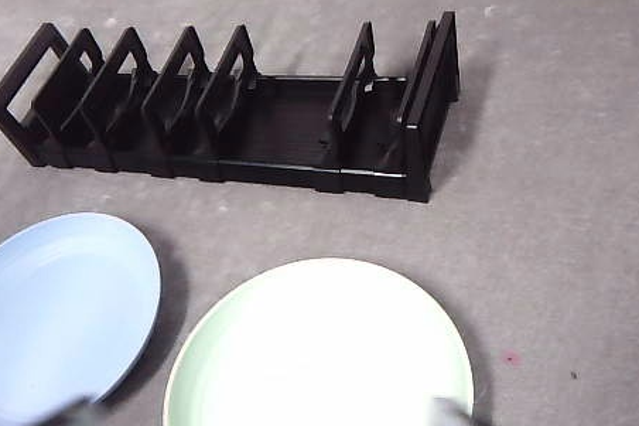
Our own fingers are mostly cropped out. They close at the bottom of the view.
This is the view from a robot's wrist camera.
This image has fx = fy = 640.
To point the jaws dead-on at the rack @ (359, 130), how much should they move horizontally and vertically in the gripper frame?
7 cm to the right / 0 cm up
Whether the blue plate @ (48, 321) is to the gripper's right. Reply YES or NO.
NO
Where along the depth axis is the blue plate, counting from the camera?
53 cm
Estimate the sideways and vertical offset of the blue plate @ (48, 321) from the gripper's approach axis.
19 cm to the left / 14 cm down
